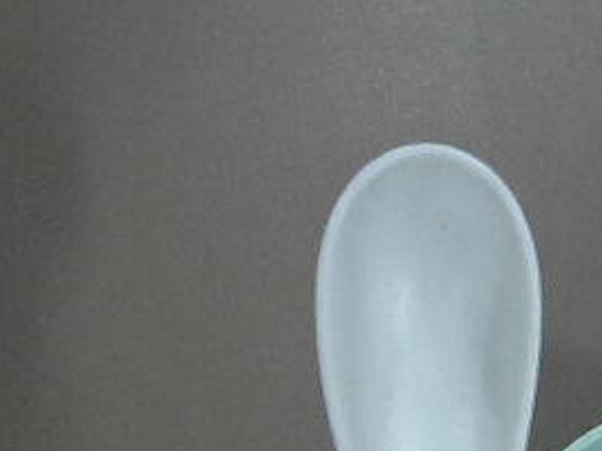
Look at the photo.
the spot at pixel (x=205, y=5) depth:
34.3 centimetres
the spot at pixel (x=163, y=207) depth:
31.9 centimetres
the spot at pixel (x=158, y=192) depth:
32.0 centimetres
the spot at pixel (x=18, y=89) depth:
32.3 centimetres
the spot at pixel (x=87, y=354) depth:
30.2 centimetres
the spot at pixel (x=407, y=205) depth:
16.7 centimetres
